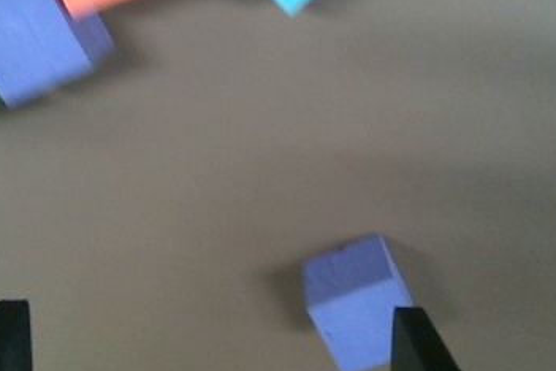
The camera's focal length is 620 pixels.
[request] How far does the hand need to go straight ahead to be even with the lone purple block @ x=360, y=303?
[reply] I'd say 22.1 centimeters.
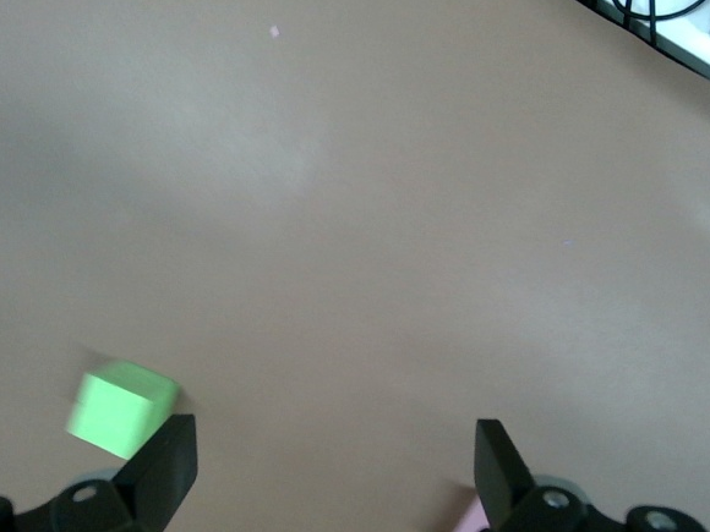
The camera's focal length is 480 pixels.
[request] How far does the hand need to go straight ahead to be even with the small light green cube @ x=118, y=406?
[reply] I'd say 25.4 centimeters.
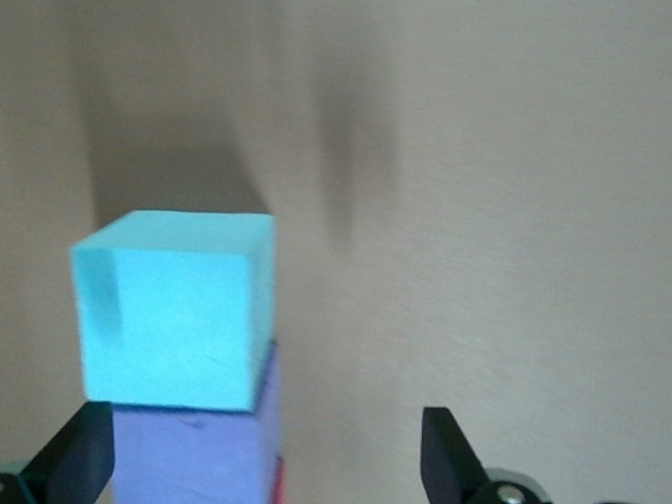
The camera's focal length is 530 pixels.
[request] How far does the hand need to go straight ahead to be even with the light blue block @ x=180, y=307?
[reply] I'd say 1.2 centimeters.
